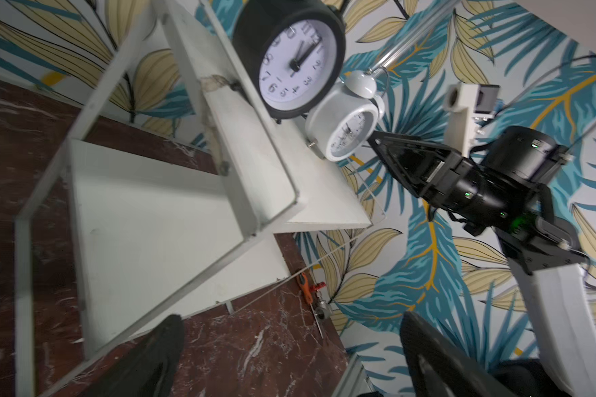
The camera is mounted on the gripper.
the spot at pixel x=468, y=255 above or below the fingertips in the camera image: above
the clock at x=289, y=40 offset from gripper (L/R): 0.2 centimeters left
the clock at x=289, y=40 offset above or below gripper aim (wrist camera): 10.7 centimeters up
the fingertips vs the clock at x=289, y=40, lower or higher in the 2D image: lower
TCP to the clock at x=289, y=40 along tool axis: 13.9 centimeters
